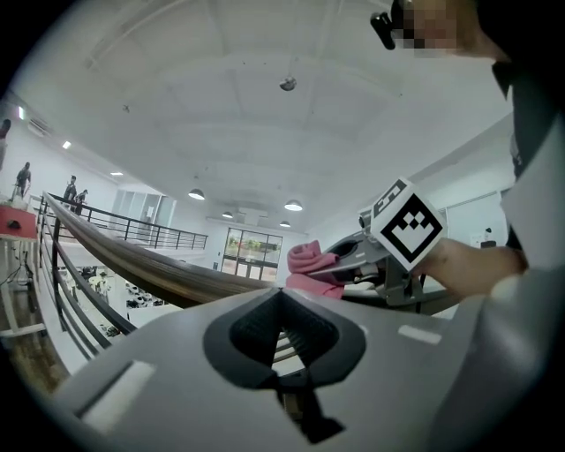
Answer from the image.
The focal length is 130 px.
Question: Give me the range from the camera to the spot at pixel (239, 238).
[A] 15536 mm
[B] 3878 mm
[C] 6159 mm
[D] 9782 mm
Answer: [C] 6159 mm

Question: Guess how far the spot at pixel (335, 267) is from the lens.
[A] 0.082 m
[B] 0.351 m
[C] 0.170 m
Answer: [C] 0.170 m

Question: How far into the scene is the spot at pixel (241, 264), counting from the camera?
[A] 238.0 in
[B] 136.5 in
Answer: [A] 238.0 in

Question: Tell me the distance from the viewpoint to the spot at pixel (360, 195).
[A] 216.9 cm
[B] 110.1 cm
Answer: [A] 216.9 cm

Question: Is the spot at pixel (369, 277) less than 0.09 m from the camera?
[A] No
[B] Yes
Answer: [A] No

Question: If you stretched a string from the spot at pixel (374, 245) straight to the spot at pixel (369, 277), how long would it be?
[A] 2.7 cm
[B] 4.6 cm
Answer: [B] 4.6 cm

